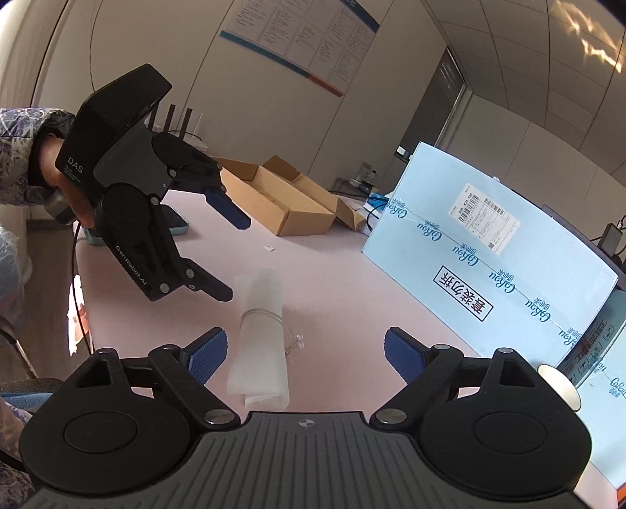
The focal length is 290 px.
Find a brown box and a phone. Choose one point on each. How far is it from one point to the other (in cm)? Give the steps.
Brown box: pixel (277, 165), depth ≈ 77.7 cm
Phone: pixel (179, 227), depth ≈ 37.6 cm
Gap across the image ≈ 24.0 cm
Depth gap = 77.7 − 37.6 = 40.1 cm
Straight-line distance = √(gap across the image² + depth gap²) = √(24.0² + 40.1²) = 46.7 cm
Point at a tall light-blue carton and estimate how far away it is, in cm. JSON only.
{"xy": [503, 274], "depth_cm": 42.8}
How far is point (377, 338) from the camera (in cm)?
37.5
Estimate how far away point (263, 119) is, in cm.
178.7
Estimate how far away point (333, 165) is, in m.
2.519
